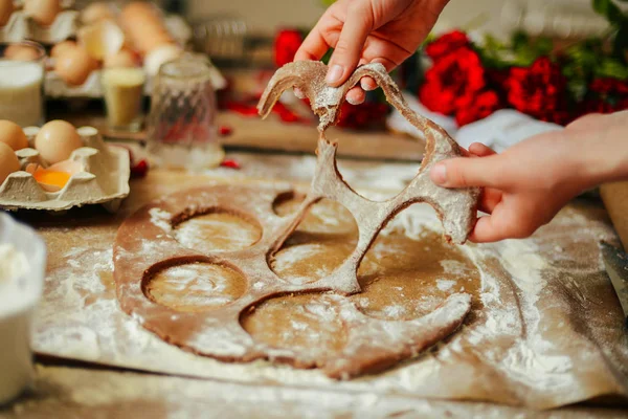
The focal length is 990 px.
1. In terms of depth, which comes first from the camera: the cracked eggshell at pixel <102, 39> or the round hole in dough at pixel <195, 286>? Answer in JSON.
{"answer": "round hole in dough"}
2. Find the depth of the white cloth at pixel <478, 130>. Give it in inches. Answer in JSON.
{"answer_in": 38.7}
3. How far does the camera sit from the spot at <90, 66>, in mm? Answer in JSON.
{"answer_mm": 1001}
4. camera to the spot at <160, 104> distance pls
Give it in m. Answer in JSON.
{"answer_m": 0.951}
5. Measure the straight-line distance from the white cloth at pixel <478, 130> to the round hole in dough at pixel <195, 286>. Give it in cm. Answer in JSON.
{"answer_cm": 36.0}
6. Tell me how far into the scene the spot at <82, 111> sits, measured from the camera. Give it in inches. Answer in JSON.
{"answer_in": 41.1}
